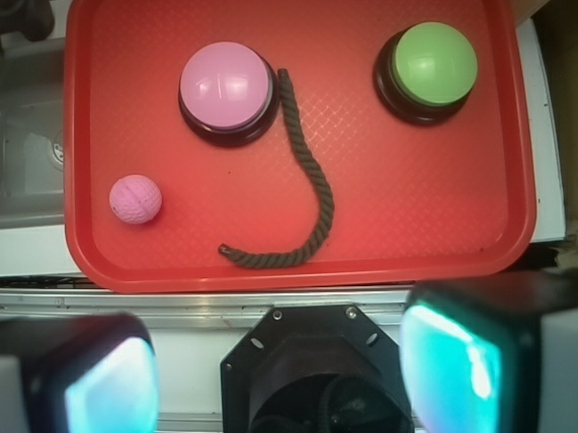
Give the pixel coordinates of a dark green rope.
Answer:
[324,195]

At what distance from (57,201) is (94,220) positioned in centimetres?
5.0

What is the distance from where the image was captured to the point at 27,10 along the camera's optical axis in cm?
27.9

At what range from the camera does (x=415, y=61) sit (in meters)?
0.277

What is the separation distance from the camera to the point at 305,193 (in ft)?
0.982

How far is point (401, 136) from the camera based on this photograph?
0.997 feet

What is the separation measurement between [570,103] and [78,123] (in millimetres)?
462

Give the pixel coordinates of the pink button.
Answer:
[228,88]

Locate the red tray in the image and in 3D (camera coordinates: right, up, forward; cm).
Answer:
(432,198), at (13.1, 1.6, 30.2)

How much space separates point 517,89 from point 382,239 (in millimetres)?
189

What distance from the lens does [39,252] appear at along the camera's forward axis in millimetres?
302

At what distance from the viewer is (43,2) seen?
0.288 m

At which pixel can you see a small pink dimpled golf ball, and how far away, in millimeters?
[135,198], 267 millimeters

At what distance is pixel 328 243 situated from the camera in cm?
29.8

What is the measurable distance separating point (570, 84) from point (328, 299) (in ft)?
1.012

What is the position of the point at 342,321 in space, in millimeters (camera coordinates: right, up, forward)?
(45, -88, 279)

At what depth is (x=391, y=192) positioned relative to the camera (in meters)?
0.301

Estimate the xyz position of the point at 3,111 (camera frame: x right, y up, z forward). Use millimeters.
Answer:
(-288, 106, 308)

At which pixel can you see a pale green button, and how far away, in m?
(432, 68), 0.277 m
